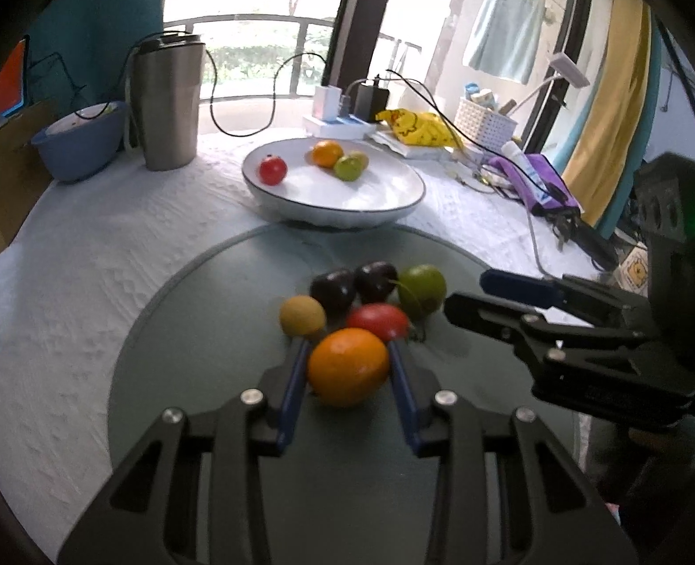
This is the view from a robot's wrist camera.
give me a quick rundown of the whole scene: A gripper is holding an orange fruit over a round grey-green mat, with several other small fruits just behind it. Further back on the white-covered table are a white dish with more fruit, a metal tumbler, a blue bowl and some chargers with cables. There are windows and hanging cloth in the background, and another black gripper is on the right.
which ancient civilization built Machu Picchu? The Inca
I'd like to know how much farther the yellow fruit seen at (302, 315) is than the orange fruit seen at (348, 366) from where the camera is. (Unit: m) Answer in a sentence. The front-to-back separation from the orange fruit seen at (348, 366) back to the yellow fruit seen at (302, 315) is 0.033m.
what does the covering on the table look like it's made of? White fabric
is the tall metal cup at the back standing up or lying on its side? It's standing upright.
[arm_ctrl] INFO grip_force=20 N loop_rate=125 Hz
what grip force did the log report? 20 N
I'd like the distance from the camera to the point at (282, 335). (Unit: m) Answer in a sentence. The distance from the camera to the point at (282, 335) comes out to 0.145m.
Is the steel tumbler seen at (167, 104) less than 0.1m from the camera? no
